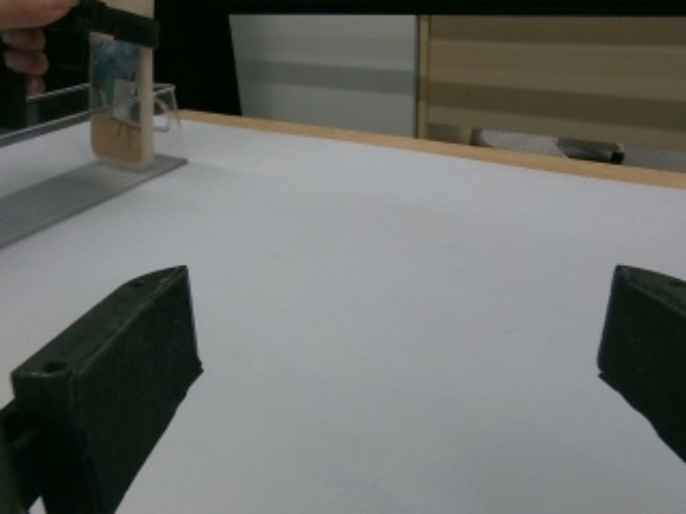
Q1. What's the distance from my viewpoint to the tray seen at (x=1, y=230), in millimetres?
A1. 362

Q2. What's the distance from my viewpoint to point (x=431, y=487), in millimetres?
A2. 170

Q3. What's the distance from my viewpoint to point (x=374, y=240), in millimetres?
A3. 320

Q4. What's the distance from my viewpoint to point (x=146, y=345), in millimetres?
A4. 80

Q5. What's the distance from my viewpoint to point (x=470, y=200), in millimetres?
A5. 365

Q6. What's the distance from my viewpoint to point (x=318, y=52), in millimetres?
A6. 1598

